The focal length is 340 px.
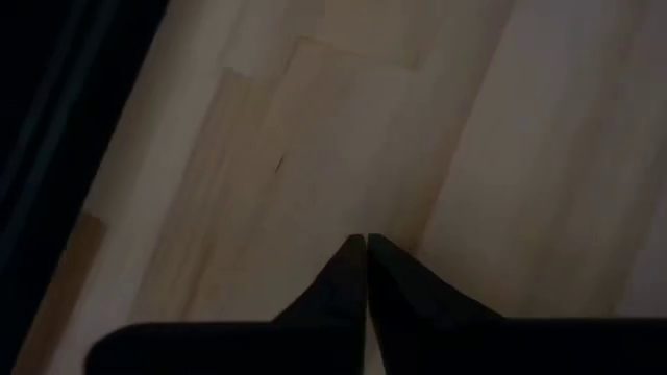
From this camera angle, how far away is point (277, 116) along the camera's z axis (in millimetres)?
122

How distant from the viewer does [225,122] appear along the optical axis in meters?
0.127

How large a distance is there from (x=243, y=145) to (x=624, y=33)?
0.413ft

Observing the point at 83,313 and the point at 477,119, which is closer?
the point at 477,119

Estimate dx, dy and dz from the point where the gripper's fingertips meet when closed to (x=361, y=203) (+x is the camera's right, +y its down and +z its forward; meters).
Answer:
(-0.002, -0.015, 0.003)

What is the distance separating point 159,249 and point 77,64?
0.249ft

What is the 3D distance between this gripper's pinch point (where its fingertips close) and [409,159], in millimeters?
32

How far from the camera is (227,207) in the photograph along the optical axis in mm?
124

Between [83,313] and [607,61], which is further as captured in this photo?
[83,313]

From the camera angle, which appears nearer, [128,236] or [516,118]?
[516,118]

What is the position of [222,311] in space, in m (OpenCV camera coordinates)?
(-0.041, 0.043, 0.120)

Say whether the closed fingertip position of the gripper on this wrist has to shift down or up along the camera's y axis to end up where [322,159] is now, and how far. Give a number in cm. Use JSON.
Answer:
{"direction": "up", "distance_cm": 3.0}

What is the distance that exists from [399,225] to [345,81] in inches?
2.08

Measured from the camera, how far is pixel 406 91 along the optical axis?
0.112m

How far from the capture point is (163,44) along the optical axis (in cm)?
13.8

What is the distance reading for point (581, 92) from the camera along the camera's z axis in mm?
100

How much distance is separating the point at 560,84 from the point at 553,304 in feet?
0.215

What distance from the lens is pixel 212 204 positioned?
0.411 ft

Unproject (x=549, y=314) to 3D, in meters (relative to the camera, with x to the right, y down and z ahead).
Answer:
(0.062, 0.036, 0.097)

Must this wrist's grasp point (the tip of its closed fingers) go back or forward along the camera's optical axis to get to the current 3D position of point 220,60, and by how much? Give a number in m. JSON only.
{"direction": "forward", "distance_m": 0.021}

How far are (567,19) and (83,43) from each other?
6.59 inches

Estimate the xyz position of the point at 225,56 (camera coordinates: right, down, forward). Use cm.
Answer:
(-4.3, -5.2, 13.0)

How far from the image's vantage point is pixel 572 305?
95mm

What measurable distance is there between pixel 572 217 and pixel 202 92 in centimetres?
13.4

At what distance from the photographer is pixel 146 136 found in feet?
0.443
